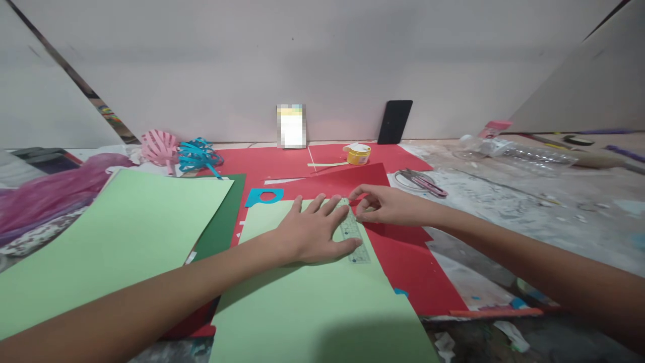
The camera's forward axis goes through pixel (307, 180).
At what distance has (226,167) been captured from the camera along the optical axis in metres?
0.429

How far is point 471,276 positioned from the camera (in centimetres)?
20.6

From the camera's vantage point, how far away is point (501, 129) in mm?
369

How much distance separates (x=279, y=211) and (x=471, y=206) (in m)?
0.366

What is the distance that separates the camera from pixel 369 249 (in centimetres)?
23.5

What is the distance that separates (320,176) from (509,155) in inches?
20.25

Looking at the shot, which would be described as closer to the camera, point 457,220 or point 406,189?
point 457,220

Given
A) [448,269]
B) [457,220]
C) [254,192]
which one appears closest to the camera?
[457,220]

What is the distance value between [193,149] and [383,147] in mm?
558

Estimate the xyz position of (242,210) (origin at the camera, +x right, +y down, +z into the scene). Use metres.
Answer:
(-0.121, 0.074, 0.298)

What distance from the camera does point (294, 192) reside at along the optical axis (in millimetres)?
340

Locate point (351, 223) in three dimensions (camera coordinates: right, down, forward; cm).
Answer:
(7.5, 9.8, 27.3)

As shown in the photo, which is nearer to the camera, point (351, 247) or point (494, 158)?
point (351, 247)

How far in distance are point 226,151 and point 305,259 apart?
0.468 metres

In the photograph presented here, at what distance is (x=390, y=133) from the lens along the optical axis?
504mm

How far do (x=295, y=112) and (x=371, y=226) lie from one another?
44.6 cm

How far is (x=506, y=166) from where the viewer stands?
1.360 ft

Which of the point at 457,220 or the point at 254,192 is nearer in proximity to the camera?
the point at 457,220

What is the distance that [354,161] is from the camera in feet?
1.372

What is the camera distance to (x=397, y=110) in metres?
0.470

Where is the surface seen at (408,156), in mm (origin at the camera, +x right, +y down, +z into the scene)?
(292, -90, 464)

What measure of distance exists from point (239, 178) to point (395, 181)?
14.27 inches

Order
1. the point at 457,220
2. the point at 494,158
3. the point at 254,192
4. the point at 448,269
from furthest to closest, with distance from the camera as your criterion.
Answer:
the point at 494,158
the point at 254,192
the point at 448,269
the point at 457,220
